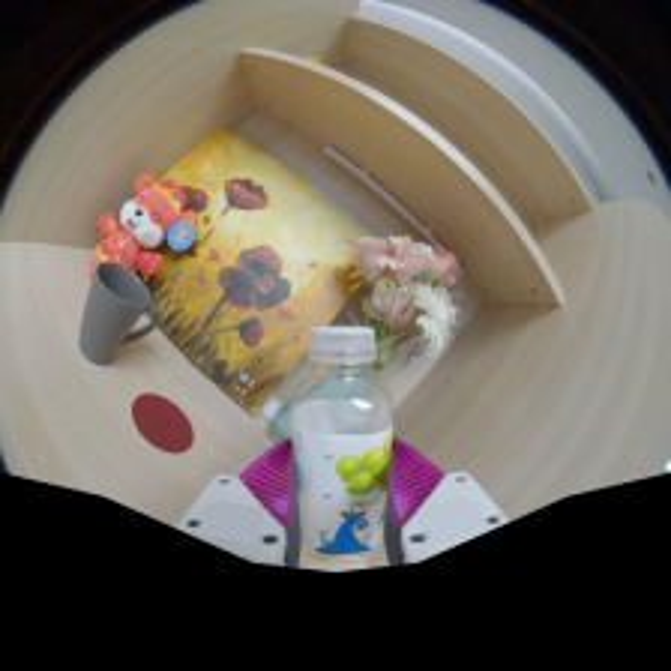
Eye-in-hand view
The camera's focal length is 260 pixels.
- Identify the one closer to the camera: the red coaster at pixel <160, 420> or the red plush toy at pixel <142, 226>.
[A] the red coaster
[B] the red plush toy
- A
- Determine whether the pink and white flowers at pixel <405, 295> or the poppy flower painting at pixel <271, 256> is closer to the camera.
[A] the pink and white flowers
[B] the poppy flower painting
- A
